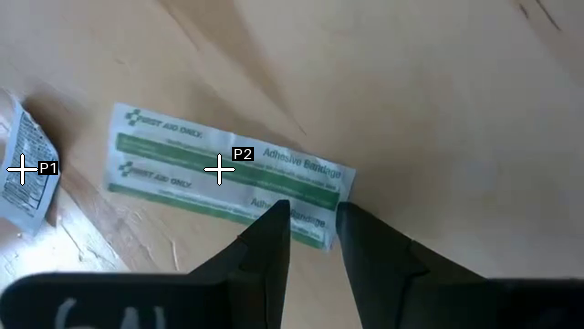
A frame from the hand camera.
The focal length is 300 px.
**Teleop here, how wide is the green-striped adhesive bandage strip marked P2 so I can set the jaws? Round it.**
3 centimeters

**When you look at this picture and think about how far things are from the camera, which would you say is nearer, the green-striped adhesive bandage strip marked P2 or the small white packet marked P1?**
the green-striped adhesive bandage strip

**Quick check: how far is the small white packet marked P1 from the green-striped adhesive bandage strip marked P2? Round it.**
9 centimeters

